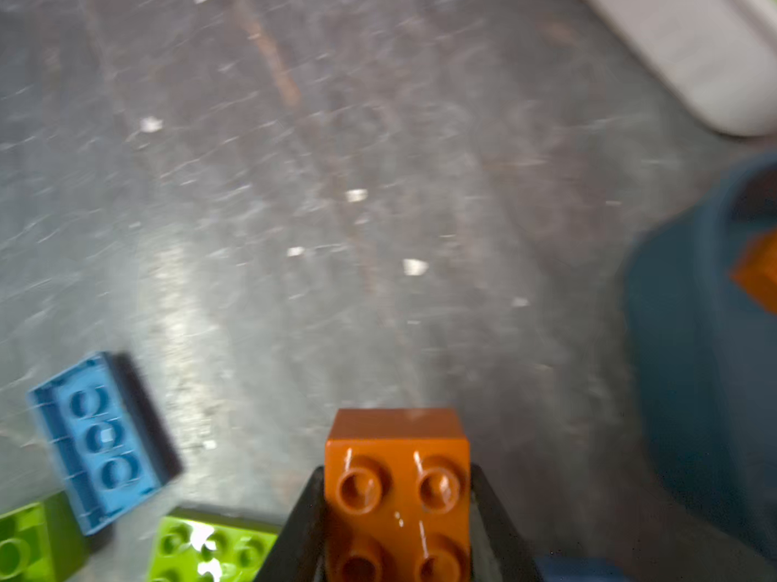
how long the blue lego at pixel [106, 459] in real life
2.6 inches
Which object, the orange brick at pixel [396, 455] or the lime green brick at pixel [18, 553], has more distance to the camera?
The lime green brick
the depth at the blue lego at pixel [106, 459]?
6.3 inches
